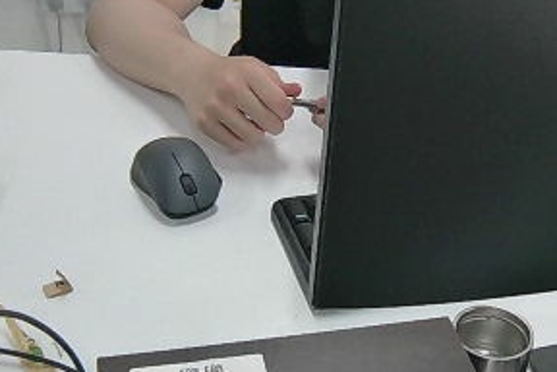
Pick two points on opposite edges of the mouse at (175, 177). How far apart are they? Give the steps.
Real size: about 6.3 cm
Edges: (153, 201), (202, 151)
Size in the image = sqrt((202 - 153)^2 + (201 - 151)^2) = 70 px
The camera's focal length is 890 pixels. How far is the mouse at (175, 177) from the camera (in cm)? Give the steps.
Depth = focal length * real size / size in the image = 890 * 6.3 / 70 = 80.1 cm
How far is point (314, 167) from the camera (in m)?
0.867
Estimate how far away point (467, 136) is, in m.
0.435
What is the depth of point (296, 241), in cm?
74.2
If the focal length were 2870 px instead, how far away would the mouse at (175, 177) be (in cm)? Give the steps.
Depth = focal length * real size / size in the image = 2870 * 6.3 / 70 = 258.3 cm
